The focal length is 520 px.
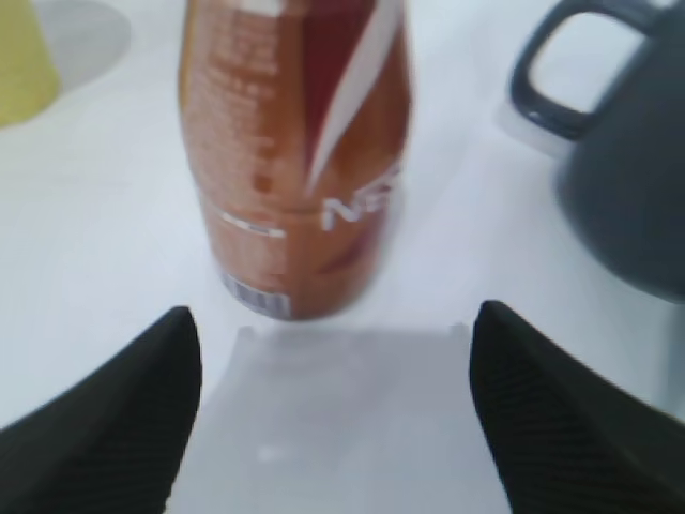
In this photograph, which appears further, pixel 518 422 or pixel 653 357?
pixel 653 357

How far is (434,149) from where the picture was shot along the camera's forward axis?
0.237m

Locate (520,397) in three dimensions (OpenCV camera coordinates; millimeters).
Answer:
(32, 30, 98)

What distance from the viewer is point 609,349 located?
0.172 meters

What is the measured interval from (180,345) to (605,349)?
0.135 metres

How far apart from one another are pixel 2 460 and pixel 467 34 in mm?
288

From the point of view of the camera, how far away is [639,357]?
17.0 centimetres

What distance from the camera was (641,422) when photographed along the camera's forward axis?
0.074 meters

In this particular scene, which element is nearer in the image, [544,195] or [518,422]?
[518,422]

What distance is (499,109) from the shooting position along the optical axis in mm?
256

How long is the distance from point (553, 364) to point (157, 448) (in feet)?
0.241

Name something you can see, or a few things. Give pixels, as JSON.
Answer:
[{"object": "bottle", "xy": [294, 150]}]

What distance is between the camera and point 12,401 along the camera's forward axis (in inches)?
6.19

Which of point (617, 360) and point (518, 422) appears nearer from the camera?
point (518, 422)

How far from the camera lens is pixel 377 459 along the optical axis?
150 millimetres

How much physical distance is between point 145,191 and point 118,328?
59 millimetres

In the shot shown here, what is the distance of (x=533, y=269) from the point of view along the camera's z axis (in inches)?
7.51

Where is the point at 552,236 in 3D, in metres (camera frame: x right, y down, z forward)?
(0.080, -0.001, 0.203)
